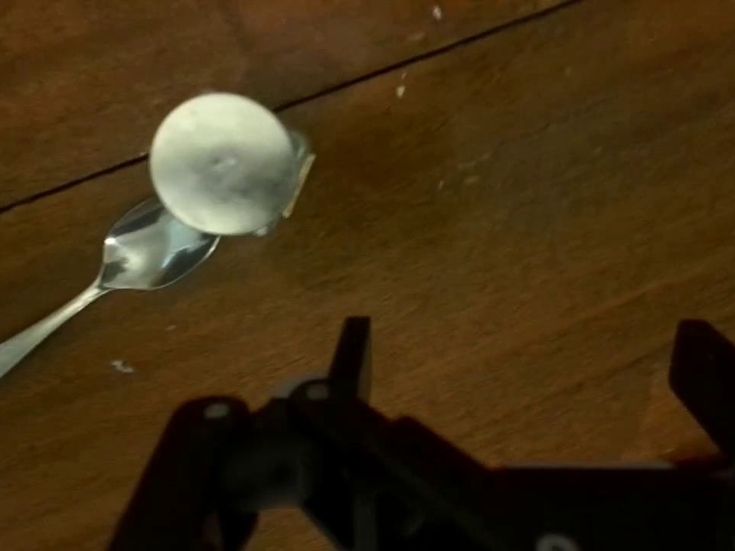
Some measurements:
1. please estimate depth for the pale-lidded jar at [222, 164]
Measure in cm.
Around 17.7 centimeters.
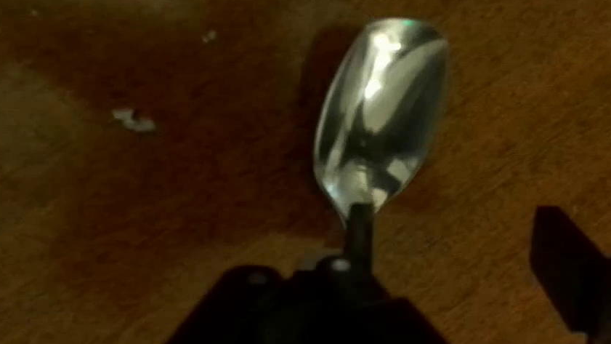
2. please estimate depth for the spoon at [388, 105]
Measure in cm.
Around 16.7 centimeters.
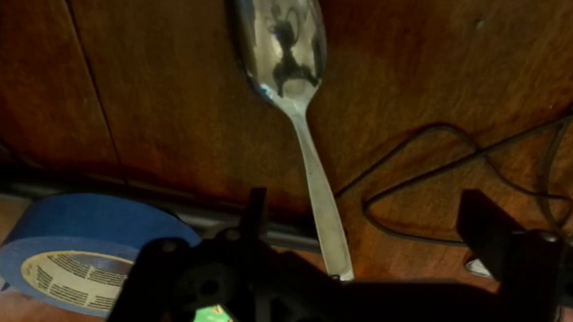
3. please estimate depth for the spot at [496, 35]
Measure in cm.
Around 15.4 centimeters.
